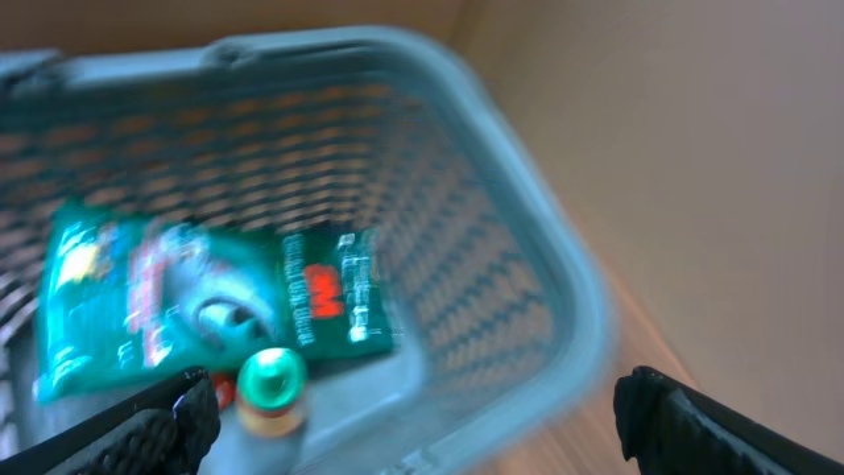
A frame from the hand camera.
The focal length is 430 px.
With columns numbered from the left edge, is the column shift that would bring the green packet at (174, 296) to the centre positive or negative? Positive.
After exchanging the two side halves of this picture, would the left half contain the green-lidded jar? No.
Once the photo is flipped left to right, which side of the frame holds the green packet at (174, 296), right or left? Right.
